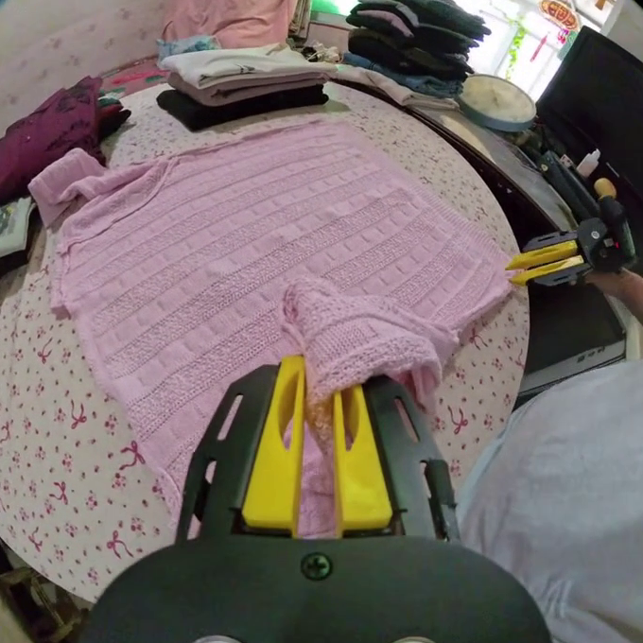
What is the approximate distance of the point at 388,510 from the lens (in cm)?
5.6

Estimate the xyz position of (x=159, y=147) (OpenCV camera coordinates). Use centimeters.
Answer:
(-30.5, -34.6, 40.1)

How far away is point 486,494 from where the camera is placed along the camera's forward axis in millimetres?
202

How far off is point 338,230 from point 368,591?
0.35m

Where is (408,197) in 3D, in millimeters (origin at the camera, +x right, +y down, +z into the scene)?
(143, -209, 409)

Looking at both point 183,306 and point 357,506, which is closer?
point 357,506

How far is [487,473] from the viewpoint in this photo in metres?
0.22

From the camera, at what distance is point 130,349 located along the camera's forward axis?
9.25 inches

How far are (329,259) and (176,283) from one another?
0.581 feet

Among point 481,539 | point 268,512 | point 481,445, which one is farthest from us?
point 481,445

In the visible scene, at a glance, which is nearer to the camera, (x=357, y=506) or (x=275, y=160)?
(x=357, y=506)

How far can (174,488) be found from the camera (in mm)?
186

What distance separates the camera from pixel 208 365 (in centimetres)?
23.9

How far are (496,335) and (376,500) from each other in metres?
0.35

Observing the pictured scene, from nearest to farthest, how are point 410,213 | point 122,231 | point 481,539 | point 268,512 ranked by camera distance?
point 268,512, point 481,539, point 122,231, point 410,213

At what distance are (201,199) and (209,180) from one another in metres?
0.05

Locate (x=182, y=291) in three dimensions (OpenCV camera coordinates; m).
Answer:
(-0.150, -0.036, 0.268)

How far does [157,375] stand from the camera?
22.8 cm

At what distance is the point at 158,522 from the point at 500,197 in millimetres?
910

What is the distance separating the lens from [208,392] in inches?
9.02

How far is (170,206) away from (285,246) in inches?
7.07

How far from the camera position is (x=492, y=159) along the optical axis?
0.56m

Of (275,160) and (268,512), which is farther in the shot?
(275,160)
